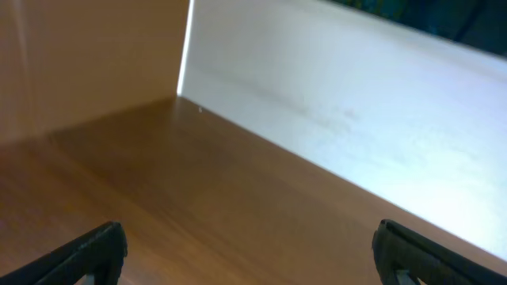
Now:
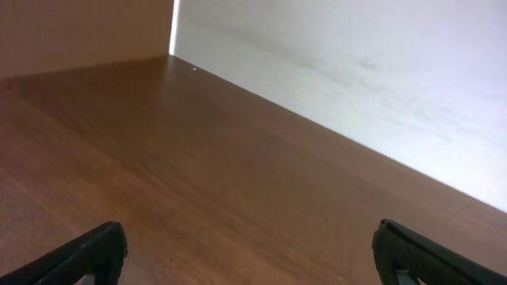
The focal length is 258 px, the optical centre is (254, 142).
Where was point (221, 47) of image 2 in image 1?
[226, 91]
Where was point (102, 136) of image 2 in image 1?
[131, 189]
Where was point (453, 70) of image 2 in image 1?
[427, 125]
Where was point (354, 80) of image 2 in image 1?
[344, 128]
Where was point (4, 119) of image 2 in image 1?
[51, 177]
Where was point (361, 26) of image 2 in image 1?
[350, 84]
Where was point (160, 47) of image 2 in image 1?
[168, 89]
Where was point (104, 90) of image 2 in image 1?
[127, 140]
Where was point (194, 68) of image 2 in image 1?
[200, 109]
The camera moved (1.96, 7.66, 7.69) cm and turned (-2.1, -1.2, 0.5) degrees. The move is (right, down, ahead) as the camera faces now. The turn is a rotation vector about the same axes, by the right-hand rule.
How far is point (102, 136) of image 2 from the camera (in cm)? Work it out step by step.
Match in image 1: (131, 189)
Lens distortion: small
With the camera's turn undone = (131, 189) rotated by (2.1, 1.2, -0.5) degrees = (139, 180)
Disparity in y = 180 − 136 = 44 px
Pixels from centre = 180 − 142 = 38 px
Depth = (focal length × move down − pixels from centre × move ahead) / disparity = (258 × 7.66 − 38 × 7.69) / 44 = (1976.28 − 292.22) / 44 = 1684.06 / 44 = 38.3 cm
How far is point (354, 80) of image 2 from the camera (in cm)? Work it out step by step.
Match in image 1: (344, 128)
Lens distortion: small
With the camera's turn undone = (344, 128) rotated by (2.1, 1.2, -0.5) degrees = (350, 118)
Disparity in y = 118 − 80 = 38 px
Pixels from centre = 118 − 142 = -24 px
Depth = (focal length × move down − pixels from centre × move ahead) / disparity = (258 × 7.66 − (-24) × 7.69) / 38 = (1976.28 − (-184.56)) / 38 = 2160.84 / 38 = 56.9 cm
